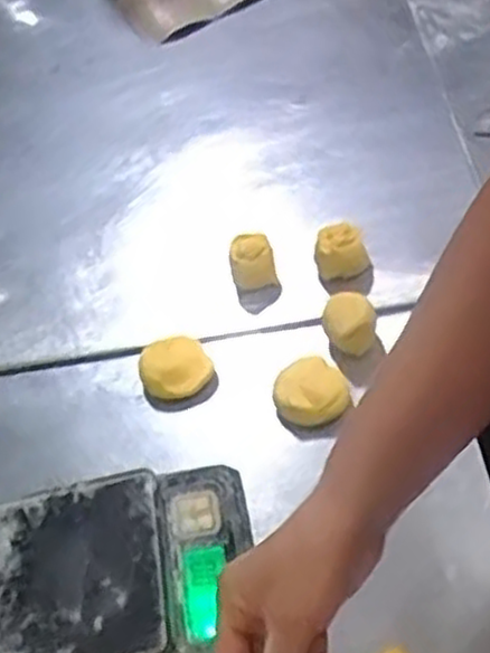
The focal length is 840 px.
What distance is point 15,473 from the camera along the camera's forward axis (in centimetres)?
69.0

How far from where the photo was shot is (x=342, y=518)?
448mm

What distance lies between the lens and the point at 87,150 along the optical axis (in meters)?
0.940

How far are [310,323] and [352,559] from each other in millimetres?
325

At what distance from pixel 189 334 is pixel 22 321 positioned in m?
0.162

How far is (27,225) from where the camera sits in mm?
871

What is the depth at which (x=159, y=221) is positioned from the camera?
86.7 cm

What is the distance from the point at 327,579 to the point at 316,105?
643mm

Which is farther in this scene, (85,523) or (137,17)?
(137,17)

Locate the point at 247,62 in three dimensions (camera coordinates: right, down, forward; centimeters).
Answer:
(0.4, -32.0, 102.4)

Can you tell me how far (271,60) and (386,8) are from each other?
0.556 ft

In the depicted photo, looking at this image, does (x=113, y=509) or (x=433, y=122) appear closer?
(x=113, y=509)

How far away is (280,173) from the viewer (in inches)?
35.00

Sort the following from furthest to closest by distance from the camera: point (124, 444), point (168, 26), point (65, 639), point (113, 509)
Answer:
1. point (168, 26)
2. point (124, 444)
3. point (113, 509)
4. point (65, 639)

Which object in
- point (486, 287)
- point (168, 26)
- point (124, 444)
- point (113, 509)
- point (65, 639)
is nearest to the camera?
point (486, 287)

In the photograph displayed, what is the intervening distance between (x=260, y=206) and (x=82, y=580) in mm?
419

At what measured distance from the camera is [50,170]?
927 millimetres

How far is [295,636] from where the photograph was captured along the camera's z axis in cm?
44.1

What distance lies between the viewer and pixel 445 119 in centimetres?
90.2

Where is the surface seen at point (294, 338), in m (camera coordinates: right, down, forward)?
(0.045, 0.011, 0.750)

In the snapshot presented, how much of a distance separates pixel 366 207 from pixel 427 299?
38.1 cm

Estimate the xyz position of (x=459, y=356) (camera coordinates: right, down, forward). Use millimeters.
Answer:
(116, 16, 450)

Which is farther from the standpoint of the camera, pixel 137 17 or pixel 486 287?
pixel 137 17
